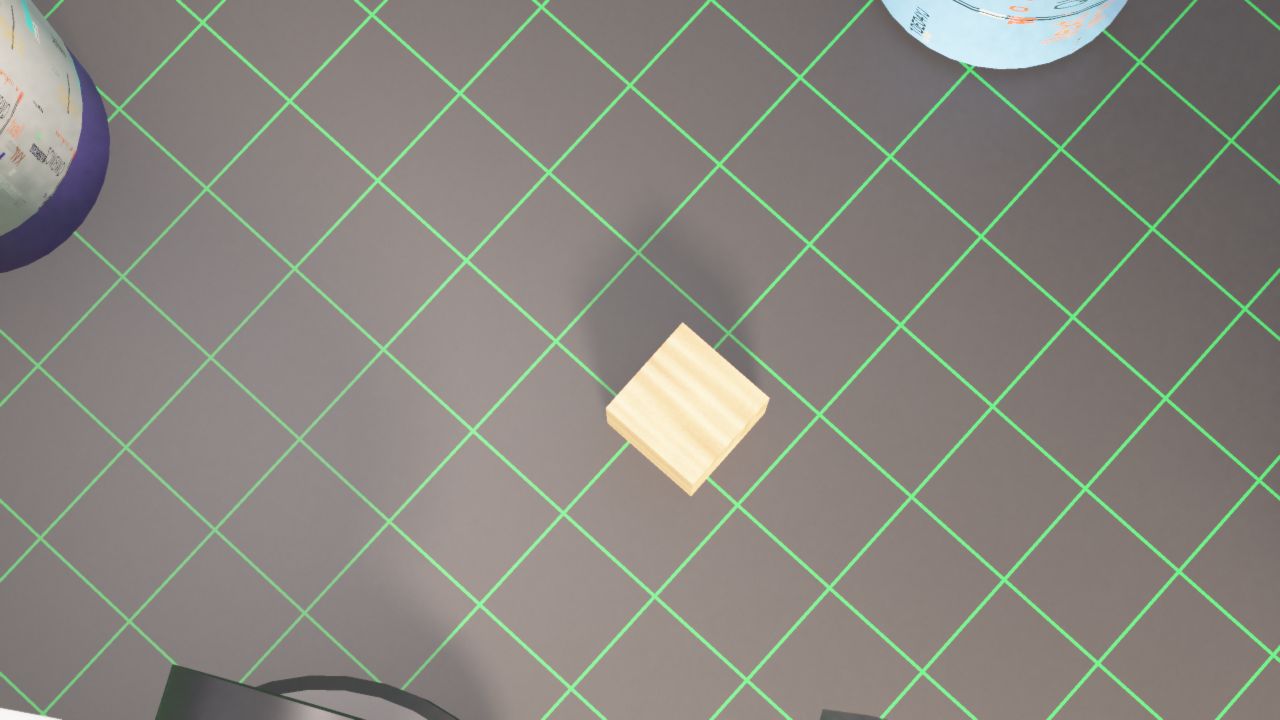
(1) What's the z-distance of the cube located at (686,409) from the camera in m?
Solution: 0.752 m
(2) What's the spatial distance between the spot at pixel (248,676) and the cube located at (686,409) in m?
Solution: 0.146 m
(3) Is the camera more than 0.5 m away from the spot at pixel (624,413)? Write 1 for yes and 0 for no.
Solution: 1
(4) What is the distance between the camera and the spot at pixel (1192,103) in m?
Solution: 0.797 m
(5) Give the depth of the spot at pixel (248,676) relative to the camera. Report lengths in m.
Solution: 0.773 m
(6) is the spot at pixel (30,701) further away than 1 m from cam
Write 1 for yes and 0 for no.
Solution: 0
